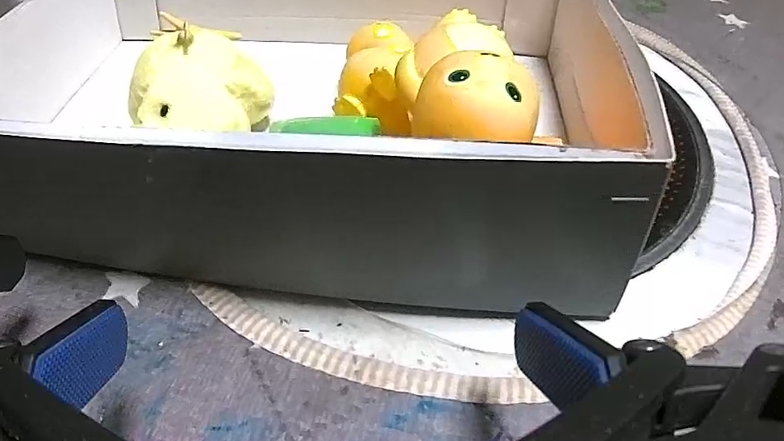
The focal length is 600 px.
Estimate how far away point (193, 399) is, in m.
0.179
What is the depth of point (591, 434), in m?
0.063
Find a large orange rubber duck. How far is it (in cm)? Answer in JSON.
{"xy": [474, 95], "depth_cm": 17.4}
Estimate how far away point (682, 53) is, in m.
0.324
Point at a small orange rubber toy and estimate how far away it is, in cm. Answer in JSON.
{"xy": [373, 59], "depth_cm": 25.6}
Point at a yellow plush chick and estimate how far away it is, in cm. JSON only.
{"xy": [200, 87], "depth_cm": 23.5}
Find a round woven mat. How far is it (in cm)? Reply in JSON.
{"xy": [732, 216], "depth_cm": 22.0}
